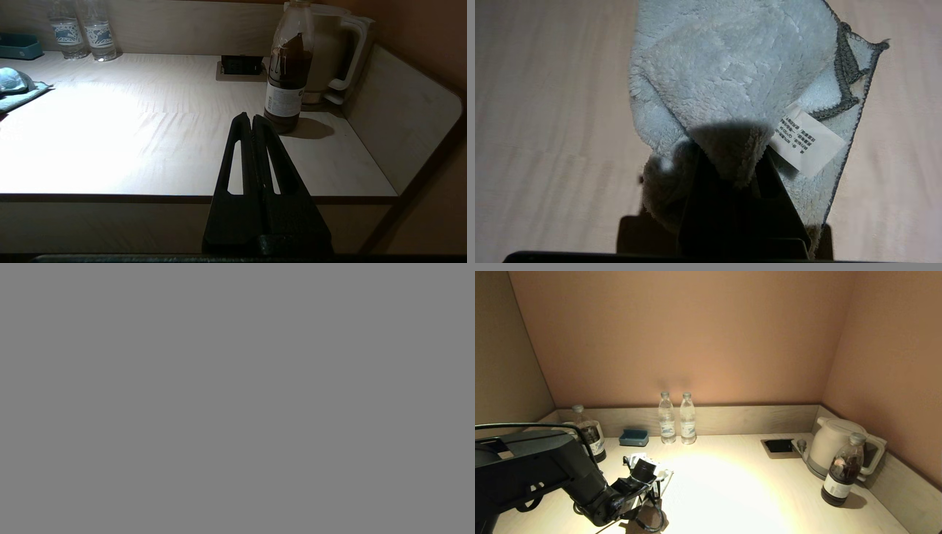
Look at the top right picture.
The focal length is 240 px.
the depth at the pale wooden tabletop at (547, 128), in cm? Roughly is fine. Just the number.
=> 14
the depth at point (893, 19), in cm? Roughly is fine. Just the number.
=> 15
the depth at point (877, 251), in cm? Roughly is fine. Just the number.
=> 12
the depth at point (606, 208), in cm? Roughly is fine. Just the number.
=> 13
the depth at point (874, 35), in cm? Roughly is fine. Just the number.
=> 14
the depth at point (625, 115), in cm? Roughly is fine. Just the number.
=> 14
